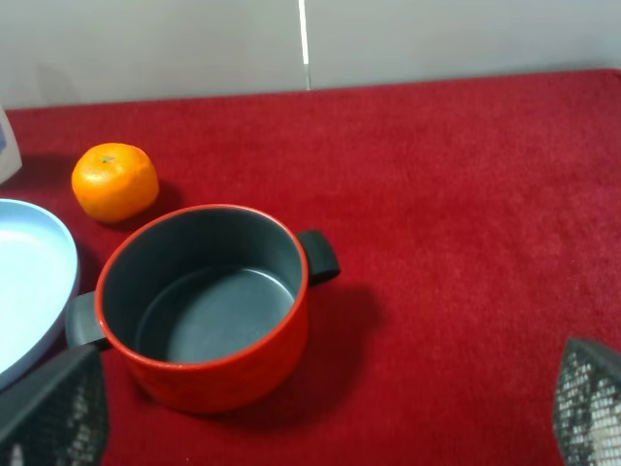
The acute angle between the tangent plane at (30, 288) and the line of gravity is 88 degrees.
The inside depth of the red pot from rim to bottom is 2.6 inches.
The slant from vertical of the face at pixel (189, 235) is 4 degrees.
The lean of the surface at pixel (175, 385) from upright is 4 degrees.
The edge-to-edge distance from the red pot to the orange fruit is 3.1 inches.
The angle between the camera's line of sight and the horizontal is 47 degrees.
